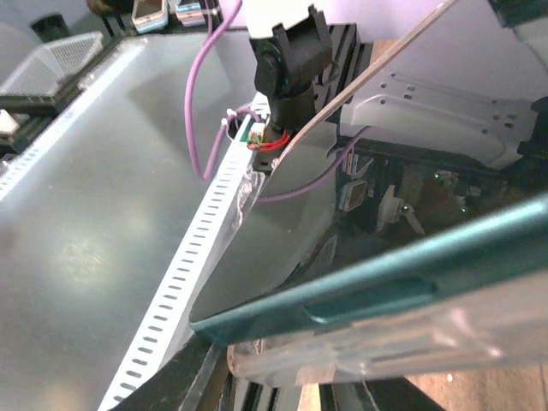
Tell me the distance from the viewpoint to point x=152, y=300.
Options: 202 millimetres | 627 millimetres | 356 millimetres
356 millimetres
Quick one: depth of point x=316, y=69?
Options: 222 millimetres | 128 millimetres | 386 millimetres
386 millimetres
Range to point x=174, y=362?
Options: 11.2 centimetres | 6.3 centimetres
6.3 centimetres
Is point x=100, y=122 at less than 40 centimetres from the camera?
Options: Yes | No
No
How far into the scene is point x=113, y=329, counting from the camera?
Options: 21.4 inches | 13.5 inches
13.5 inches
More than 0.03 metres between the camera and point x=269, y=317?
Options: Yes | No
Yes
